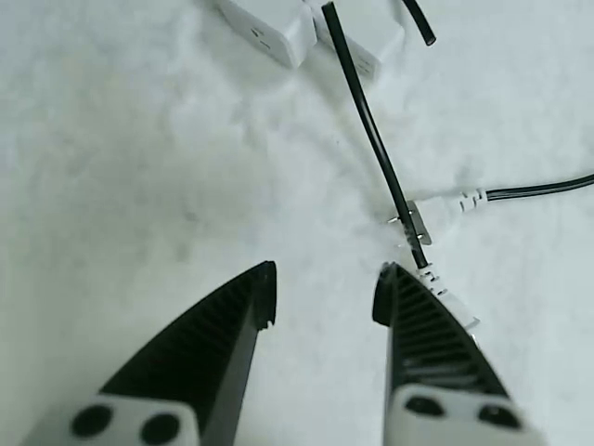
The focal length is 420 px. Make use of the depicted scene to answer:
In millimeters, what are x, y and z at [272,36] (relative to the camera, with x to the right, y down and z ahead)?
(-9, -84, 197)

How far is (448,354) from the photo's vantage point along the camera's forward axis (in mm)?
92

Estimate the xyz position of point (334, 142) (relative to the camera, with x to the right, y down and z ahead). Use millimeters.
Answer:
(22, -38, 215)

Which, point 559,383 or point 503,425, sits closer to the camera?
point 503,425

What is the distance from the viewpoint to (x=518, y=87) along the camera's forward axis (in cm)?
21.1

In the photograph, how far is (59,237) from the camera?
0.728 ft

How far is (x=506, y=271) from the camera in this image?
0.205 meters

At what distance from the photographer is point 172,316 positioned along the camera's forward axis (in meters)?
0.215

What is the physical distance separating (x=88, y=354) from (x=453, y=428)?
0.652ft

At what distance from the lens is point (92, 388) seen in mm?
215

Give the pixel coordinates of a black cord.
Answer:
(368, 120)

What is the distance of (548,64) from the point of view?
0.690ft

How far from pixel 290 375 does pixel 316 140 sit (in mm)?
119

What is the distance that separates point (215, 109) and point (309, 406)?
0.517ft

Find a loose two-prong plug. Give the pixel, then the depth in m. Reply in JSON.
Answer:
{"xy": [418, 223], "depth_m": 0.203}

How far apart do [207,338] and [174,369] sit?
1.2cm

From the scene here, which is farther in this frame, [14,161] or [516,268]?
[14,161]

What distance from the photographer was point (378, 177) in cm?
21.3
